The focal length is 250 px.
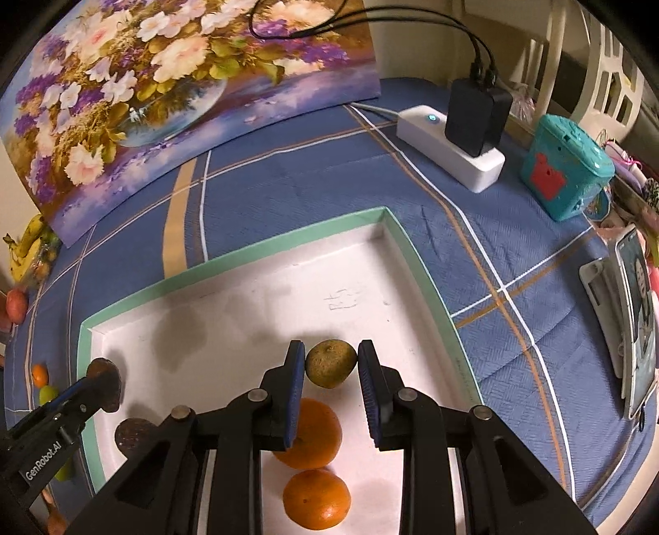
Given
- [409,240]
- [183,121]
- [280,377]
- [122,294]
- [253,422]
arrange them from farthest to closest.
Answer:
[183,121]
[122,294]
[409,240]
[280,377]
[253,422]

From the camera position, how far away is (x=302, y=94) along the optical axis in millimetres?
260

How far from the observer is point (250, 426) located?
0.061m

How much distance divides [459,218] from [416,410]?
158mm

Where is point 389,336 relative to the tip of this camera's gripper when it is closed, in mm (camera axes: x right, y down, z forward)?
(36, -4, 18)

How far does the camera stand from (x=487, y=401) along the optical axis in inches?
4.72

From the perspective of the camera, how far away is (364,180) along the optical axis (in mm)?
207

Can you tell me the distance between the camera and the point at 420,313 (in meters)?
0.145

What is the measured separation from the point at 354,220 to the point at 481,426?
0.135 meters

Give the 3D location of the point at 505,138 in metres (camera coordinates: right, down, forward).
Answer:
(0.229, -0.186, 0.228)

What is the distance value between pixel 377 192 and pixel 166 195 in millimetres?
242

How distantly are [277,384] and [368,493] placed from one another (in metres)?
0.096

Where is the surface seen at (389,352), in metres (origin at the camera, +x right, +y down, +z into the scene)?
(0.036, 0.042, 0.142)

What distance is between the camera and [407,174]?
0.207 metres

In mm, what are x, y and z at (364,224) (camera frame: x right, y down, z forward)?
(24, -38, 164)

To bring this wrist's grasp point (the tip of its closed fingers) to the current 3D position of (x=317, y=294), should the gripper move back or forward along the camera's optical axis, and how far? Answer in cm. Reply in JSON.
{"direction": "forward", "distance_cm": 3.7}

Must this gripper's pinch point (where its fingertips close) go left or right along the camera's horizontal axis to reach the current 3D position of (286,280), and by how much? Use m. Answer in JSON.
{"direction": "left", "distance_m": 0.030}

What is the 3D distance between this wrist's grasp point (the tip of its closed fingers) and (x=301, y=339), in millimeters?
30

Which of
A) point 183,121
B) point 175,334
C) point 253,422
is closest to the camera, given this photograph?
point 253,422

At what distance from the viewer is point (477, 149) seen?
165 millimetres

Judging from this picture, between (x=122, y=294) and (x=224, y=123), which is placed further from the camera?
(x=224, y=123)

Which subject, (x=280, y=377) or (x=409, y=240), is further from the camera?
(x=409, y=240)

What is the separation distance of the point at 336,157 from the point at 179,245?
171 millimetres

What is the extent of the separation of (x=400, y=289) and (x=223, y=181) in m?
0.204

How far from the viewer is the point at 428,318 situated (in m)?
0.139

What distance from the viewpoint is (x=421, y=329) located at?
0.144 metres

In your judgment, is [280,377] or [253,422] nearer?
[253,422]
